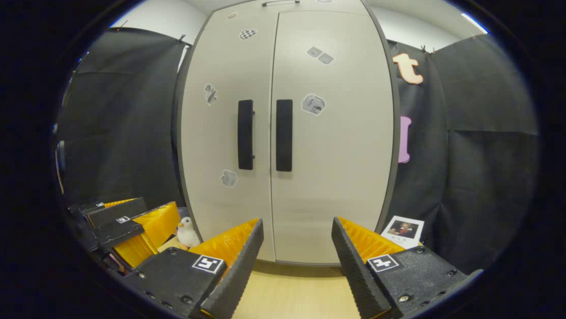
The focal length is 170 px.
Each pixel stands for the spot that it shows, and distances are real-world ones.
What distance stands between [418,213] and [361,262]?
107.7 cm

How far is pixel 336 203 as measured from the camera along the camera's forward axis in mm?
303

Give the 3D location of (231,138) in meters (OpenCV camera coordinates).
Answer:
(-0.104, -0.047, 0.317)

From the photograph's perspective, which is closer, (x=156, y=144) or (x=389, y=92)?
(x=389, y=92)

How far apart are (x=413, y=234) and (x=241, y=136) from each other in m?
0.700

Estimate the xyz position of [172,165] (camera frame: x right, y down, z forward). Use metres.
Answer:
(-0.631, 0.039, 0.776)

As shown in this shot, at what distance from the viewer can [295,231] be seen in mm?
337

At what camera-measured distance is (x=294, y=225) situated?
1.091 ft

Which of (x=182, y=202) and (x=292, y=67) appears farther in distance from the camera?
(x=182, y=202)

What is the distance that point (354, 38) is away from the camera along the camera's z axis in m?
0.223

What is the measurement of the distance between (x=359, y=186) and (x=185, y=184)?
41.7 centimetres

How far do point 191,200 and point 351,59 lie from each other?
0.533 meters

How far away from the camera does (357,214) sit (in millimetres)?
302

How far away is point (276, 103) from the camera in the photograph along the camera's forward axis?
26.3 centimetres

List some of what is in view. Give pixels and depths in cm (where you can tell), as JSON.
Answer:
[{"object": "penguin", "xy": [187, 232]}, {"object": "photo card", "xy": [403, 230], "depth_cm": 46.4}]

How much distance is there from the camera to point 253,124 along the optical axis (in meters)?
0.299

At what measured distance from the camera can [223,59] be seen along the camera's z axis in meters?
0.285

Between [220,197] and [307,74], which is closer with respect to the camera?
[307,74]
